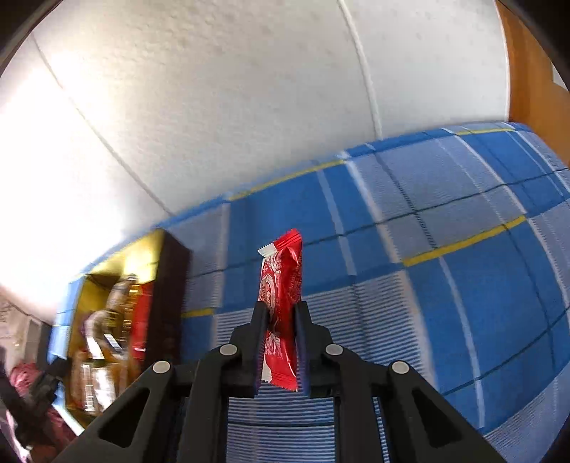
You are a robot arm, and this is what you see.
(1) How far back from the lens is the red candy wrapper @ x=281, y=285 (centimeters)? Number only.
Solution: 11.4
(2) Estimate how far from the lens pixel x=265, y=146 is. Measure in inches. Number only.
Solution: 11.9
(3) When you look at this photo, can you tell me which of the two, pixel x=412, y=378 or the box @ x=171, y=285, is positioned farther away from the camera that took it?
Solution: box @ x=171, y=285
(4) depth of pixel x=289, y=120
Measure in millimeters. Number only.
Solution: 270
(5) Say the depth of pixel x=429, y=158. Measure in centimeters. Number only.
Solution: 21.0
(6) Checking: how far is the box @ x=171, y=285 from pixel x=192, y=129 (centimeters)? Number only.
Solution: 21.9
